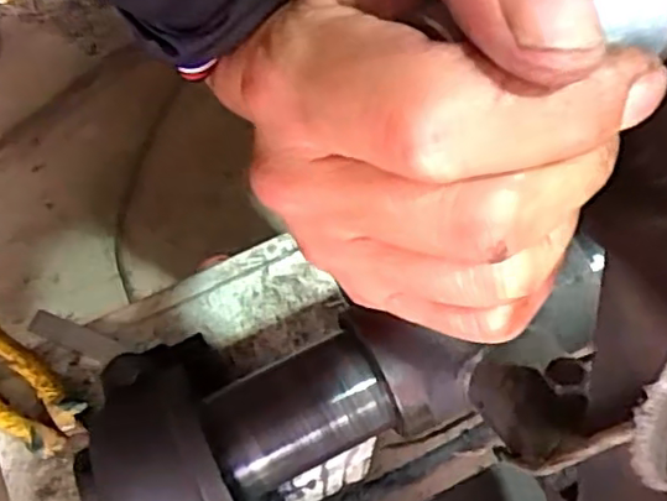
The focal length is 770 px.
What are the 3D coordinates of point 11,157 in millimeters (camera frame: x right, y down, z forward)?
(-593, -171, 1384)

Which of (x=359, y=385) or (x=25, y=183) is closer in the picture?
(x=359, y=385)

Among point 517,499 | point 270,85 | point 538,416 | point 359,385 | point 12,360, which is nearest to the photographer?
point 270,85

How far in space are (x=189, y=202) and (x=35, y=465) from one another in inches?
31.88

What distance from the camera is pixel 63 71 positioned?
143.0 centimetres

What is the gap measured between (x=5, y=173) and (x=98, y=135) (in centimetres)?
18.5

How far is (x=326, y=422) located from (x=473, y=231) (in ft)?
1.02

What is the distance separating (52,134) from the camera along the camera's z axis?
1367mm

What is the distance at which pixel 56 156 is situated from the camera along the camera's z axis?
136.9cm

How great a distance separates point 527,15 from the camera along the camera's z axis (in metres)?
0.13

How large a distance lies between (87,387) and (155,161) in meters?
0.83

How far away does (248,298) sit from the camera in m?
0.63

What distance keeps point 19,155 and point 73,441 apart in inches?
37.82

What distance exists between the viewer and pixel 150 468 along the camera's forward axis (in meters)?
0.41

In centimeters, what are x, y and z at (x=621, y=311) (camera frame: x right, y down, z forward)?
(8.3, 1.8, 22.9)

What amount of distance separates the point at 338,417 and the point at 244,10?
230mm

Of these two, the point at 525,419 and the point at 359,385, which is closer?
the point at 525,419

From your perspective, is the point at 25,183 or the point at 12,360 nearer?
the point at 12,360

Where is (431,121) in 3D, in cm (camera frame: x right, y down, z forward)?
(1.6, -2.2, 13.1)

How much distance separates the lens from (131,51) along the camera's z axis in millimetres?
1431

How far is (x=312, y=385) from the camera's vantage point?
1.466ft

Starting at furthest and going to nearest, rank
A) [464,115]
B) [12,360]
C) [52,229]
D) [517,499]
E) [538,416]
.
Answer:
[52,229] > [12,360] > [517,499] > [538,416] > [464,115]

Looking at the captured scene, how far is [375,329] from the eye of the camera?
44.7 centimetres
